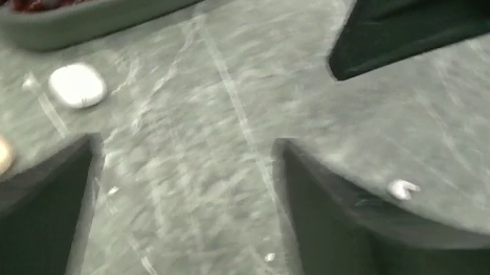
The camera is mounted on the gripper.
Question: How far is the cream charging case located at <75, 84> beyond where the jaws currently end, along the gripper axis? Give it in metres. No need to be exact. Just the number.
Answer: 0.18

Question: distance left right from fingers to the cream charging case located at <75, 84>? Give it in metres. No need to be exact. Just the number. Use signs: + is left.
Answer: 0.12

